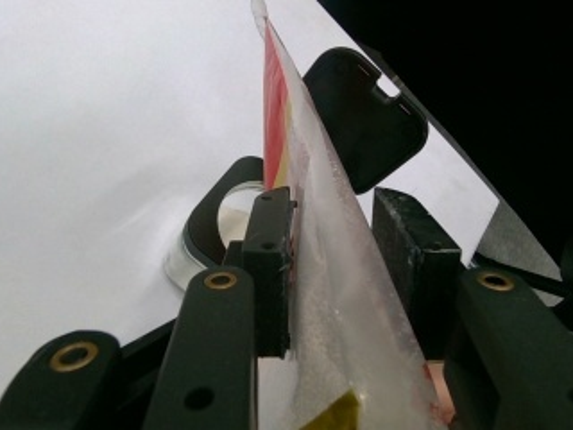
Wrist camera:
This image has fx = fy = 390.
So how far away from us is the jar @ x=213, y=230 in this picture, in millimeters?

210 millimeters

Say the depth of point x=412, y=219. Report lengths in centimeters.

9.2 centimeters

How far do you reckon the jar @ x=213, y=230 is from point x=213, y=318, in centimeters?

14.8 centimeters

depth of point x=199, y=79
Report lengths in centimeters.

34.0 centimeters

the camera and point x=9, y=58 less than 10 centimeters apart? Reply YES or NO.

NO

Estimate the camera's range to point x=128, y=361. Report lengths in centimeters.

6.8 centimeters

